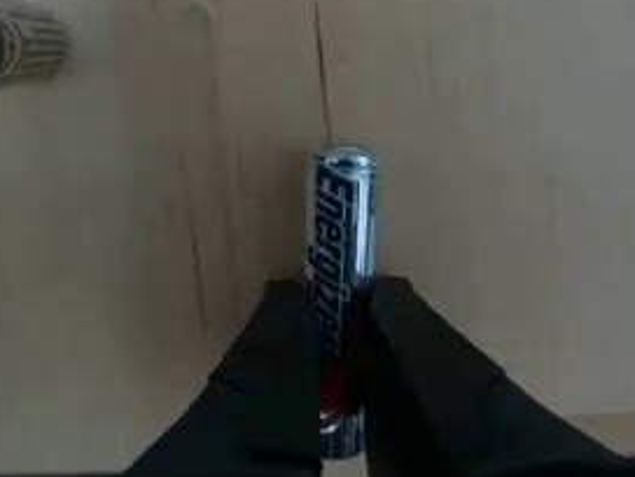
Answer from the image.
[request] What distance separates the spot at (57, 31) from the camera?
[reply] 8.7 cm.
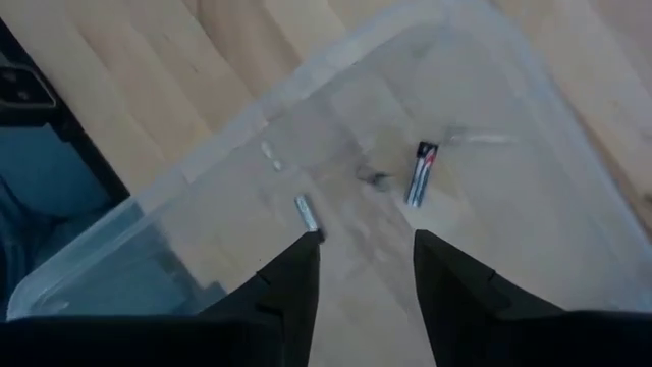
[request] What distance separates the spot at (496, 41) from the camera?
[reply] 23.2 cm.
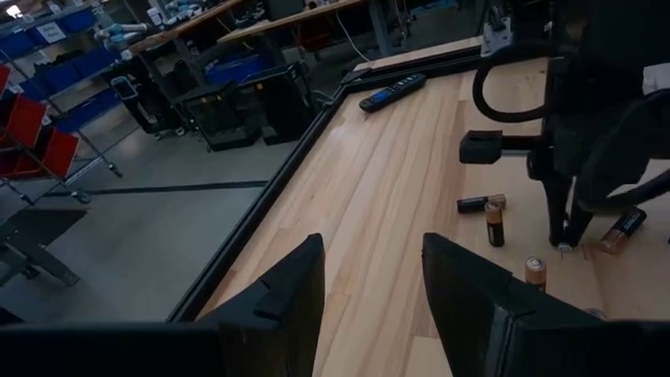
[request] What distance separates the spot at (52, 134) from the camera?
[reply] 308.8 cm.
